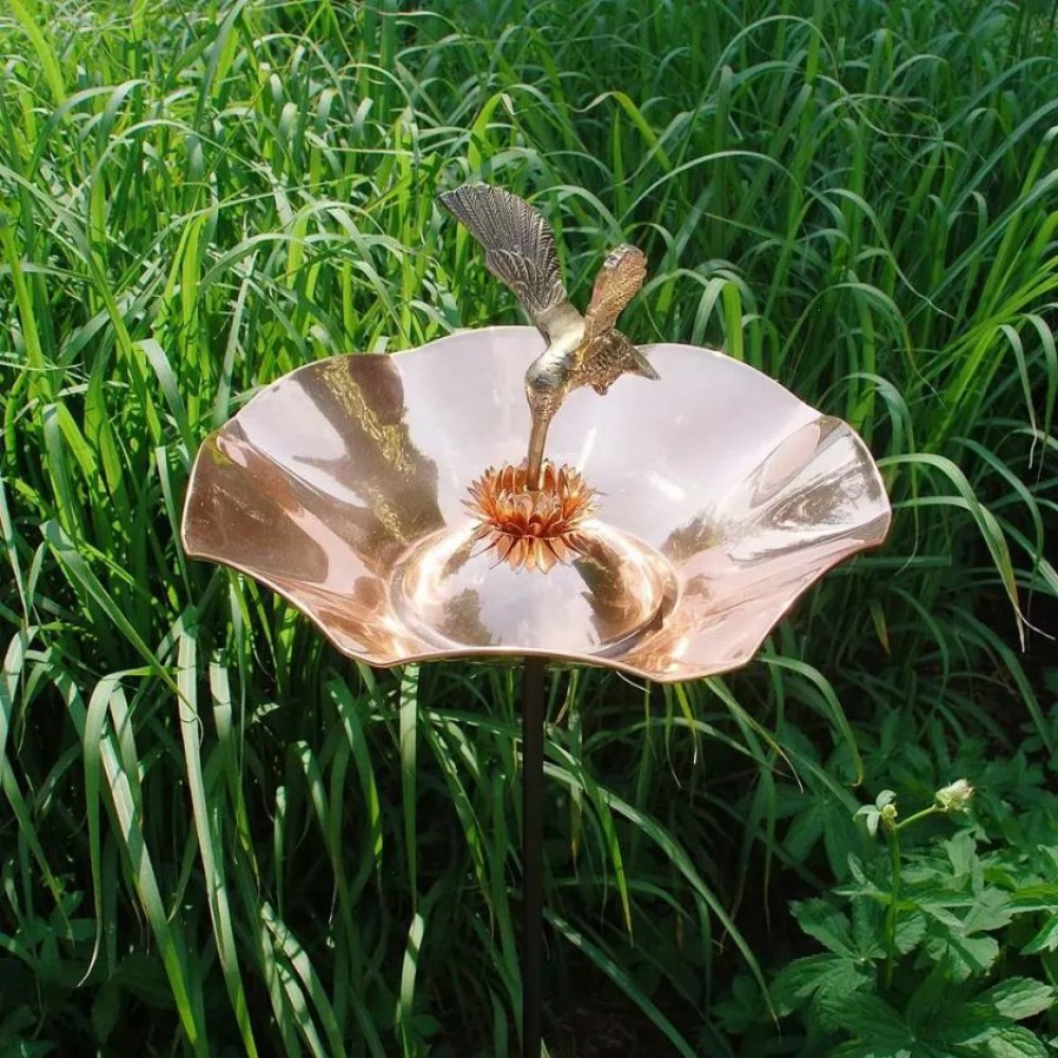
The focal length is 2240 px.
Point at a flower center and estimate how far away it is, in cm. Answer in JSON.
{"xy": [531, 514], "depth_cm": 138.9}
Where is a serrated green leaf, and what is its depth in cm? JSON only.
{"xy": [819, 980], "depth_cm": 163.4}
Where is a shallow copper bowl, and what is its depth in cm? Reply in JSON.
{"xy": [458, 415], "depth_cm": 153.3}
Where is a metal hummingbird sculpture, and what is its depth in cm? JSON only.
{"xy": [551, 304], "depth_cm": 139.0}
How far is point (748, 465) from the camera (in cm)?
147.3
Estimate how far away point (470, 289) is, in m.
1.910
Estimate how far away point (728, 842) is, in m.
1.938
